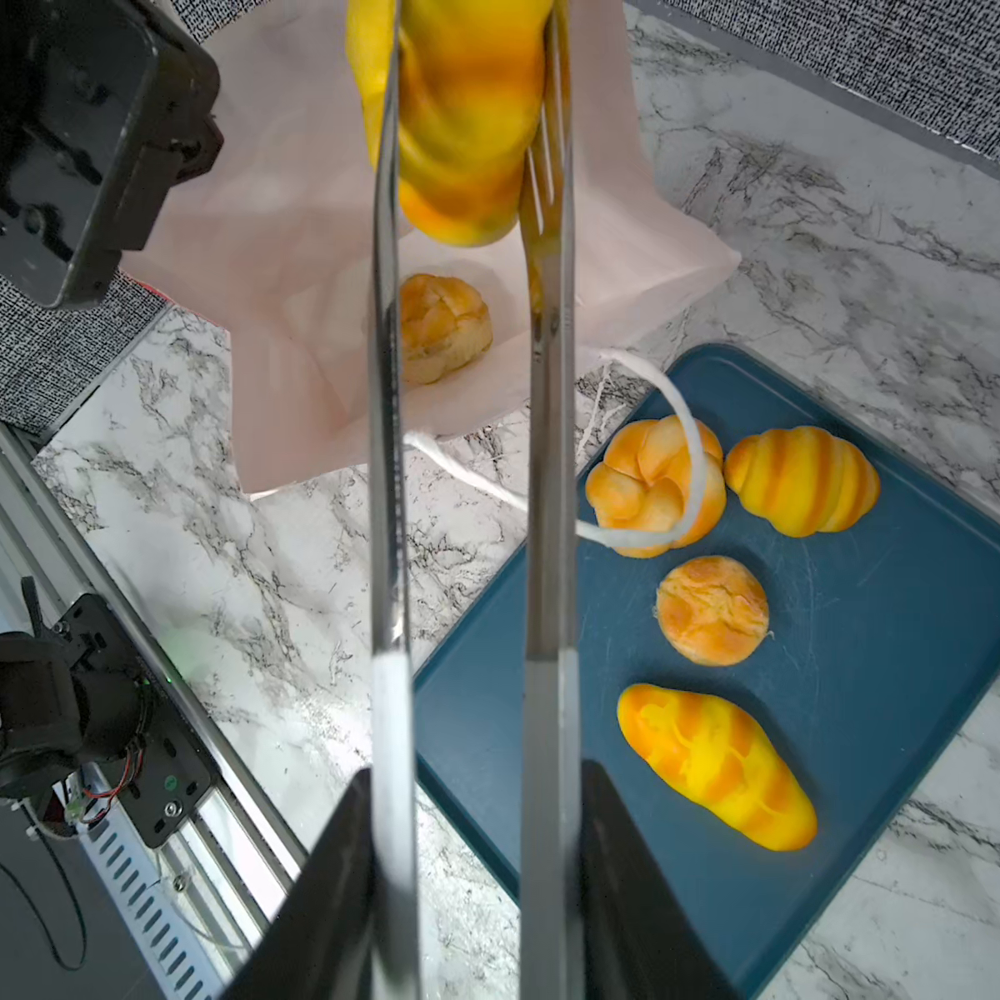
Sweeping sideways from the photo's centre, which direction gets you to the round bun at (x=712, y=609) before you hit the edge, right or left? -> right
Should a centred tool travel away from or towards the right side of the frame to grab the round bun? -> towards
